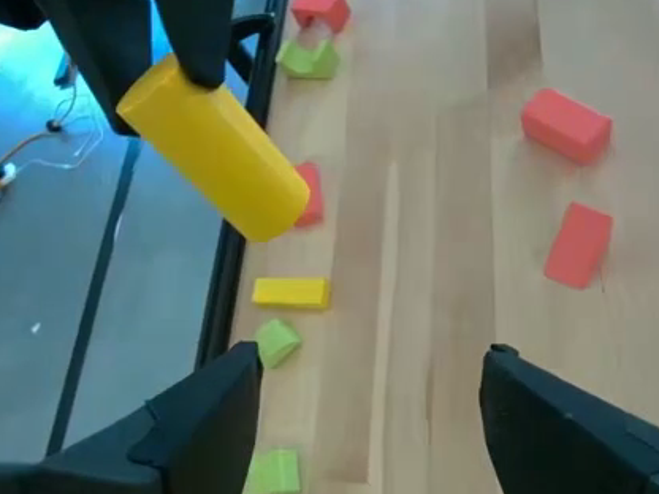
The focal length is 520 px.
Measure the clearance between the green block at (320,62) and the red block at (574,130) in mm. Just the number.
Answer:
231
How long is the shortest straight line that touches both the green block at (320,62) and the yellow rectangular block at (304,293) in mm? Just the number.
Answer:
244
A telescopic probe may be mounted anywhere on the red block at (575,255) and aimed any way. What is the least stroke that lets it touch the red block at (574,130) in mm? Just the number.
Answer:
55
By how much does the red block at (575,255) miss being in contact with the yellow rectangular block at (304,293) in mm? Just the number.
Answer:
174
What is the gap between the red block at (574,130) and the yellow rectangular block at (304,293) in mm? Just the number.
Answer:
204
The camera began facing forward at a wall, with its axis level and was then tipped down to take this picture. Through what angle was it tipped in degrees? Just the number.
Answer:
53
